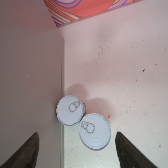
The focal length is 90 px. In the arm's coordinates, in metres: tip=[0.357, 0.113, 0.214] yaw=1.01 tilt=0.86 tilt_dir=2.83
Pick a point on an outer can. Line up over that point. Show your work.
Outer can: pixel (95, 131)
Where the gripper would land: (91, 127)
Offset right in the image ≈ 0.008 m
Offset up in the image ≈ -0.008 m
Image right, in the arm's axes = (cos(yaw), sin(yaw)) = (cos(1.01), sin(1.01)) = (0.532, 0.847)
Image up, in the arm's axes = (-sin(yaw), cos(yaw)) = (-0.847, 0.532)
Move = offset right × image right + offset up × image up = 0.008 × (0.532, 0.847) + (-0.008) × (-0.847, 0.532) = (0.011, 0.003) m
Target = tip + move = (0.357, 0.113) + (0.011, 0.003) = (0.368, 0.116) m
Length of the move = √(0.011² + 0.003²) = 0.011 m
Lined up to begin with (within 0.02 m)? 0.011 < 0.02, so yes
